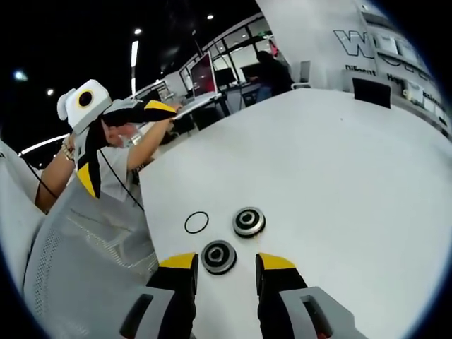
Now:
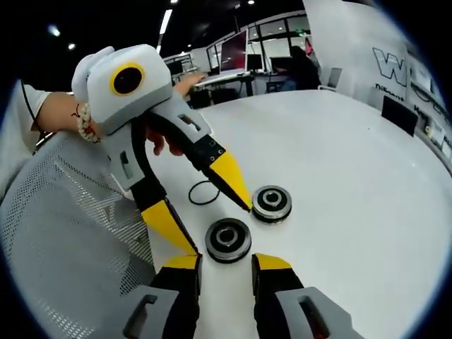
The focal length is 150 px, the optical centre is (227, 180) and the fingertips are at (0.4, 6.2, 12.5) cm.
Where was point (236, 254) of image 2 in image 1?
[224, 267]
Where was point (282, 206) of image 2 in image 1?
[255, 223]
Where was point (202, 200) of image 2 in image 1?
[195, 229]
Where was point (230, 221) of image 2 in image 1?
[217, 242]
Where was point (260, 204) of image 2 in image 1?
[238, 225]
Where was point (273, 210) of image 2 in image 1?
[249, 227]
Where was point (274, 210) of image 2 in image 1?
[250, 227]
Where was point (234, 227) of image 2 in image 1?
[220, 247]
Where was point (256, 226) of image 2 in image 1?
[239, 242]
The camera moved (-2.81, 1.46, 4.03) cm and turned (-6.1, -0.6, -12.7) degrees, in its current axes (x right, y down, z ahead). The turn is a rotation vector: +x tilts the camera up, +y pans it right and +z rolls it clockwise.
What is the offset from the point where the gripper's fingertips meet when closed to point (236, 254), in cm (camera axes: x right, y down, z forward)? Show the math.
In image 1: (224, 267)
Lens distortion: too large to triangulate
Estimated depth ≈ 11.5 cm
Right of the camera ≈ 0.7 cm
Down from the camera ≈ 6.3 cm
Offset = (right, down, depth) - fingertips = (0.7, 6.3, 11.5) - (0.4, 6.2, 12.5) = (0.3, 0.1, -1.0) cm
Is that point where the fingertips would close? yes
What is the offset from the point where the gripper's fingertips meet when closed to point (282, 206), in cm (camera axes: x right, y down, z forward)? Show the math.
In image 1: (255, 223)
Lens distortion: small
Corrected for the turn = (255, 223) rotated by (6.1, 0.6, 12.7) degrees = (248, 211)
Parallax in x = 248 - 282 = -34 px
Pixels from centre = 248 - 227 = 21 px
Depth = (focal length × move right - pixels from centre × move ahead) / parallax = (150 × (-2.81) - 21 × 4.03) / (-34) = (-421.5 - 84.63) / (-34) = -506.13 / (-34) = 14.9 cm
Right of the camera ≈ 5.8 cm
Down from the camera ≈ 2.8 cm
Offset = (right, down, depth) - fingertips = (5.8, 2.8, 14.9) - (0.4, 6.2, 12.5) = (5.4, -3.4, 2.4) cm
Is that point where the fingertips would close? no
